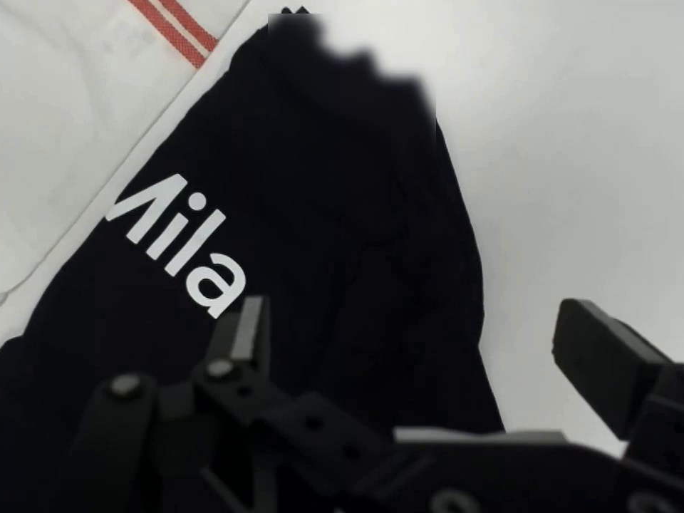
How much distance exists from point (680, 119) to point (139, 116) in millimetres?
351

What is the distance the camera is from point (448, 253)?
1.173ft

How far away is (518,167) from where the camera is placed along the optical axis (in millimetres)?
345

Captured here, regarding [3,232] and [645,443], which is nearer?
[645,443]

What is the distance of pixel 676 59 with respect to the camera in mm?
317

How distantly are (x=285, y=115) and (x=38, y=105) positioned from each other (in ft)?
0.627

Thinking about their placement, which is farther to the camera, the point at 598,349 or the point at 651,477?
the point at 598,349

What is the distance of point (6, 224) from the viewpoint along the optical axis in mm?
406

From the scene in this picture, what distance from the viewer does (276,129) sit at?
0.355m

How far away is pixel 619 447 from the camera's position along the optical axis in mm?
377

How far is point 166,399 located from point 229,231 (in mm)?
275

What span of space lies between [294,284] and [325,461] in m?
0.295

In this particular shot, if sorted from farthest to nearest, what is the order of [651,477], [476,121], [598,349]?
[476,121], [598,349], [651,477]

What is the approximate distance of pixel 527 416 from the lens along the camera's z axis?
1.250 ft

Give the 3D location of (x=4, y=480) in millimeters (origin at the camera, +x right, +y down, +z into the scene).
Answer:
(-280, 186, 418)

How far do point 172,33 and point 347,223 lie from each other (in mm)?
178

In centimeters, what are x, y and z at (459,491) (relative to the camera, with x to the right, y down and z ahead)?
(1.7, 3.3, 7.5)

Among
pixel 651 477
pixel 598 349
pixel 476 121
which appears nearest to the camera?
pixel 651 477

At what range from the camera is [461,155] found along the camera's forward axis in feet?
1.141

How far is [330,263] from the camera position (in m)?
0.369

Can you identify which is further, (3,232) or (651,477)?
(3,232)

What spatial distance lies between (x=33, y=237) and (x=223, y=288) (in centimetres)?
16.4

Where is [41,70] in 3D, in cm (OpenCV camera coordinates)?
(-22.1, -13.7, 37.3)
